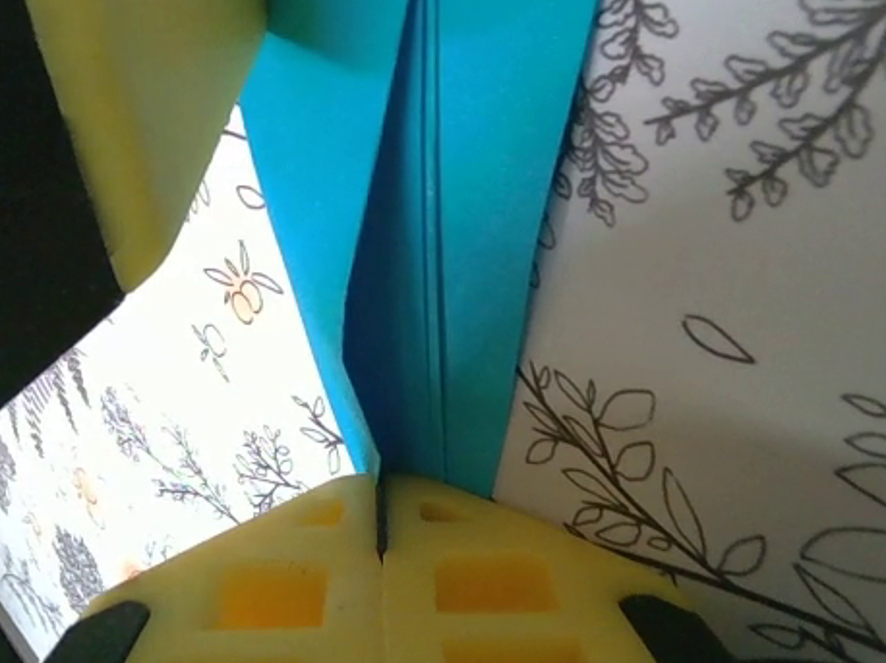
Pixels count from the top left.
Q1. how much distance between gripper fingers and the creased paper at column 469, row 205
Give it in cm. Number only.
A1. 4.4

